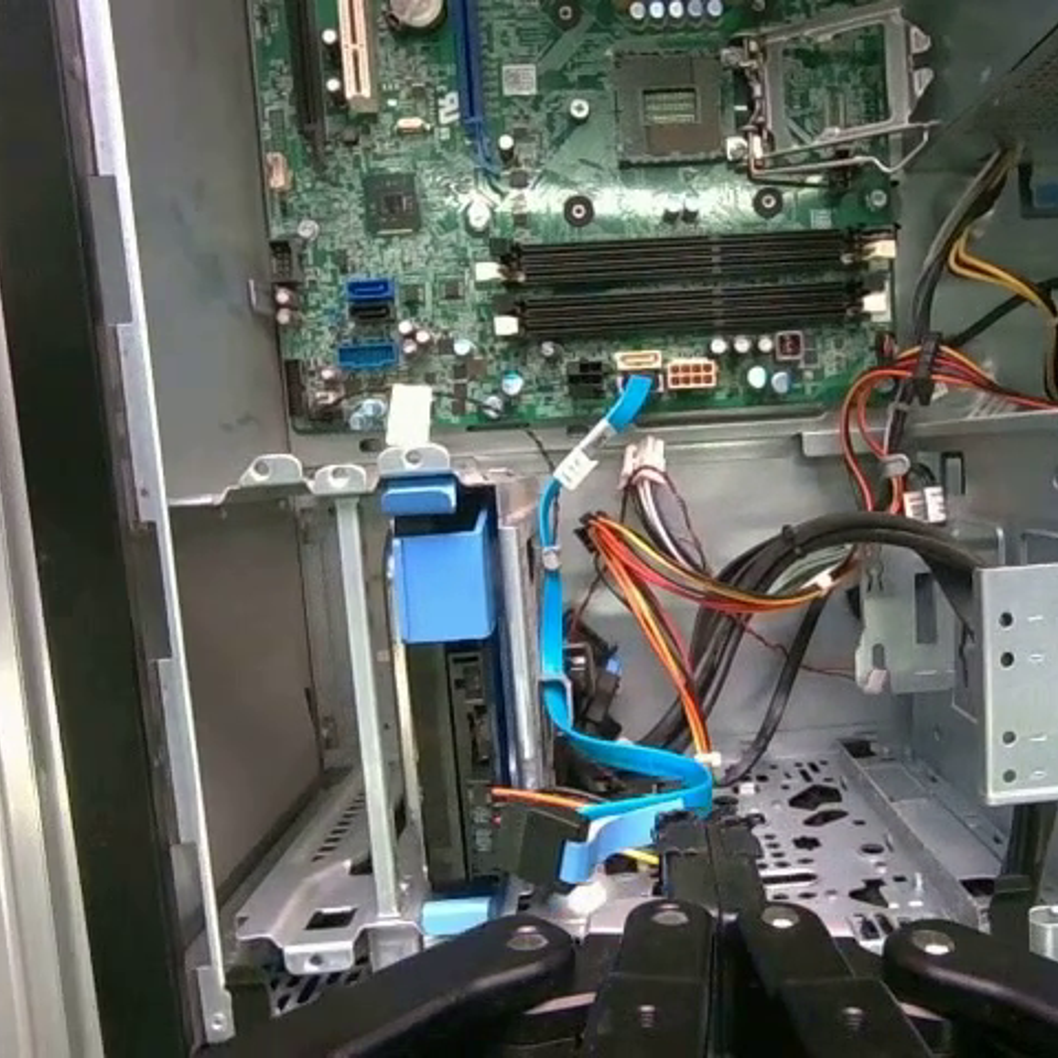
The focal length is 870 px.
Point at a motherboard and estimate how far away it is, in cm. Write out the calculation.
Location: (541, 199)
Edges: (270, 216), (891, 216)
Span in pixels = 891 − 270 = 621 px
Physical span ≈ 24.9 cm
Distance from the camera = focal length × physical span ÷ span in pixels = 870 × 24.9 ÷ 621 = 34.9 cm
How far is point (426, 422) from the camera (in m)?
0.301
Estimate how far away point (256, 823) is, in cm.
28.3
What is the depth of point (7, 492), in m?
0.365
